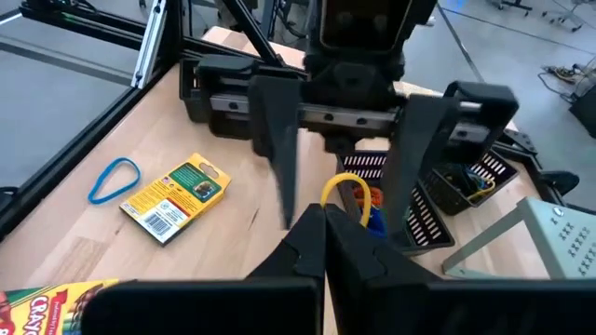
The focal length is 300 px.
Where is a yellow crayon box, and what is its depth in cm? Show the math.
Pixel: (187, 191)
Opposite edges: (141, 226), (214, 167)
Size in the image = √((214 − 141)² + (226 − 167)²) = 94 px
Real size ≈ 11.2 cm
Depth = focal length × real size / size in the image = 300 × 11.2 / 94 = 35.7 cm
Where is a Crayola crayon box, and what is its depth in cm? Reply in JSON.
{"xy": [42, 310], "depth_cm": 25.8}
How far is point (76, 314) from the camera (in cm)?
26.1
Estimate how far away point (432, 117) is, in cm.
15.9
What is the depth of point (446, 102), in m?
0.161
